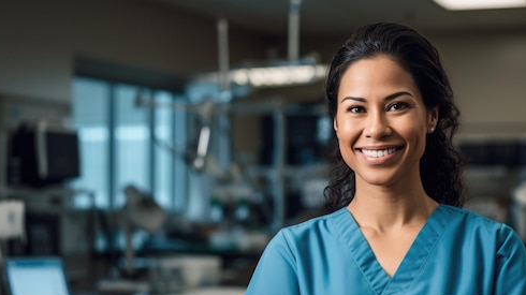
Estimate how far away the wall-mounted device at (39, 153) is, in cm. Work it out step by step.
Edges: (8, 153), (79, 153)
Actual span ≈ 32.6 cm
Span in the image = 79 − 8 = 71 px
Focal length ≈ 870 px
Depth = focal length × actual span ÷ span in the image = 870 × 32.6 ÷ 71 = 399.5 cm
